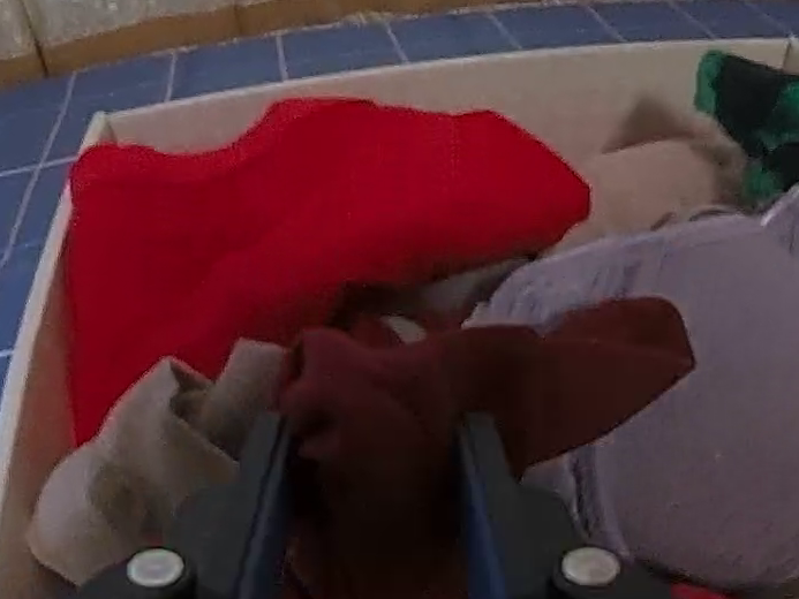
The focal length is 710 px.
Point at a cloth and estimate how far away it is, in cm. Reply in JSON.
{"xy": [193, 252], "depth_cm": 22.3}
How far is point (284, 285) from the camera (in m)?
0.20
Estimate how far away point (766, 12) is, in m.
0.57
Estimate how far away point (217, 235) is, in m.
0.23
